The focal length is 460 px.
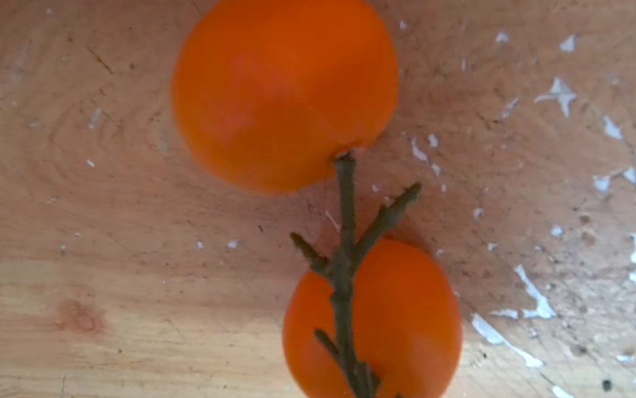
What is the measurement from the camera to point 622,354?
110mm

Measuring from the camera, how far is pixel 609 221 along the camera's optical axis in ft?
0.338

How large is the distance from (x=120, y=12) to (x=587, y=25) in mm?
111

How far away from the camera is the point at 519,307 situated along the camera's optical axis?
0.114 m

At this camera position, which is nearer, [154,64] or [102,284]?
[154,64]

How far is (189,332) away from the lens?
0.145m

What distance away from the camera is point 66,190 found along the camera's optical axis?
5.64 inches

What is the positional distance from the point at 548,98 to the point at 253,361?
0.107 m

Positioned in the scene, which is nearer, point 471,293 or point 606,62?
point 606,62

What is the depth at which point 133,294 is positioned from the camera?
14.7 cm

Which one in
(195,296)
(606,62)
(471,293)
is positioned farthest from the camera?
(195,296)

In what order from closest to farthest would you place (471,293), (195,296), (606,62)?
(606,62) < (471,293) < (195,296)

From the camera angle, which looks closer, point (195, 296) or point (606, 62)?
point (606, 62)

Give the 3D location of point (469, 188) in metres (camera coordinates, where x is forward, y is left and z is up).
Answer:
(0.111, -0.038, 0.002)

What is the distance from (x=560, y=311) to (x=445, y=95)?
0.061m

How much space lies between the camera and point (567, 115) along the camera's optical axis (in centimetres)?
10.1

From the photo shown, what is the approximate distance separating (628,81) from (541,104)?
19mm

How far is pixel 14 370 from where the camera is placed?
0.549 ft

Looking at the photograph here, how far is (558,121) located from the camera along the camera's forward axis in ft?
0.333

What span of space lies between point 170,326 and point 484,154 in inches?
4.07

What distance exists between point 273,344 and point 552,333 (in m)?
0.079

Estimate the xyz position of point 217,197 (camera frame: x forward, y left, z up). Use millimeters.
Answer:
(131, 26, 0)

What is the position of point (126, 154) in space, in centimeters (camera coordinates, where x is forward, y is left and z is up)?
(13.5, 5.0, 1.1)
